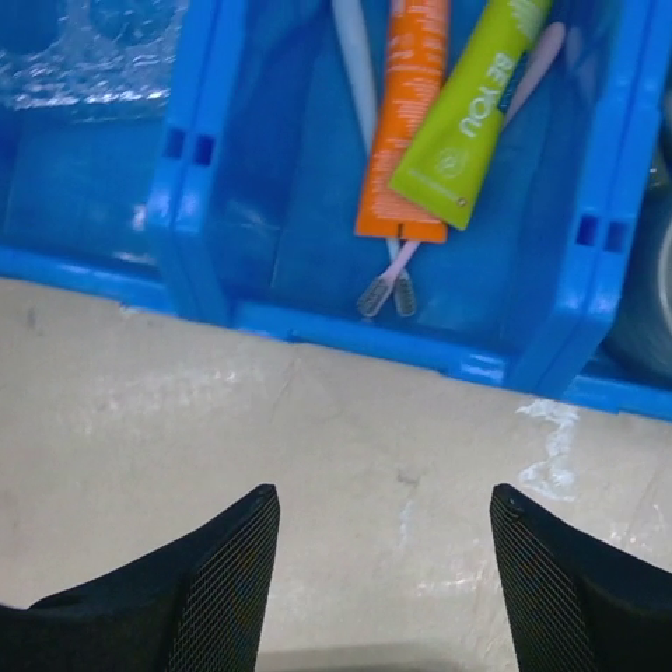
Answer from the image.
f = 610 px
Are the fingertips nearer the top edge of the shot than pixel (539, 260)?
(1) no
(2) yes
1
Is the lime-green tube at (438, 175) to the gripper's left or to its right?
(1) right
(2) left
1
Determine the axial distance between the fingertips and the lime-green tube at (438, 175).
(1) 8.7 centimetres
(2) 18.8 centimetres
2
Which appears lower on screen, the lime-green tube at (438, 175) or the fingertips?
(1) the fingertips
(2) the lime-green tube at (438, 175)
1
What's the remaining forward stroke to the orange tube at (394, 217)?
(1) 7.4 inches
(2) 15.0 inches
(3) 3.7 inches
1
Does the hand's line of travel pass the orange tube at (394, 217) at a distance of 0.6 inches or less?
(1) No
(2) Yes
1
